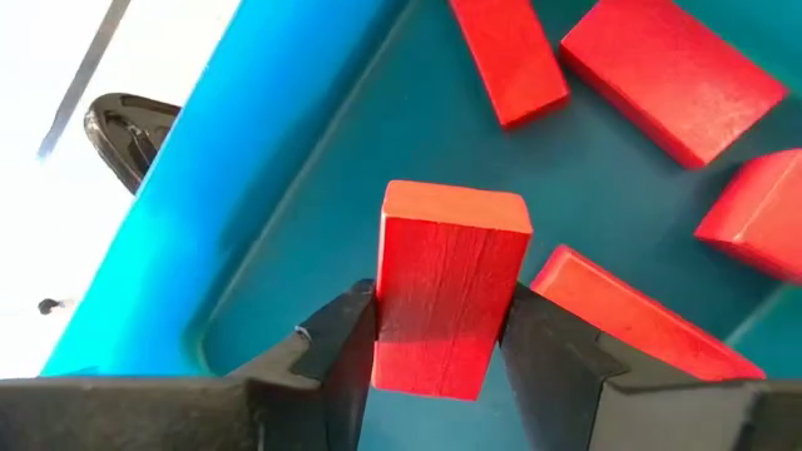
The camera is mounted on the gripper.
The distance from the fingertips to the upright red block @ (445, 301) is 1.6cm.
